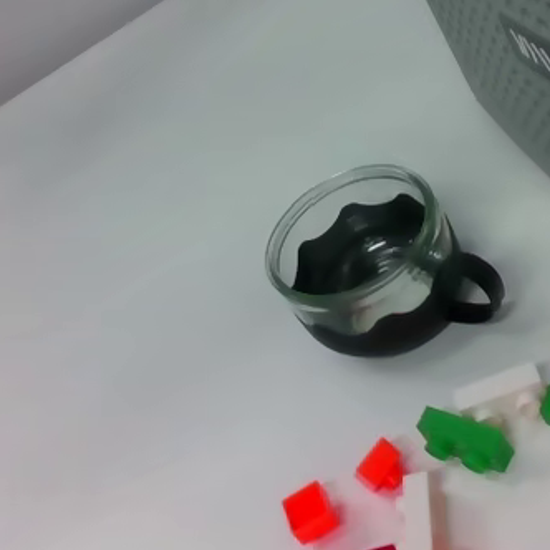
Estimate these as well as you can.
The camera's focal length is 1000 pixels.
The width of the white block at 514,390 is 15 mm.
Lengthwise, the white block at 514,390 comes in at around 32 mm.
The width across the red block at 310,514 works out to 17 mm.
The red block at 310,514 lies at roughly 361 mm from the camera.
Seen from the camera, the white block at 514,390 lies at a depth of 358 mm.
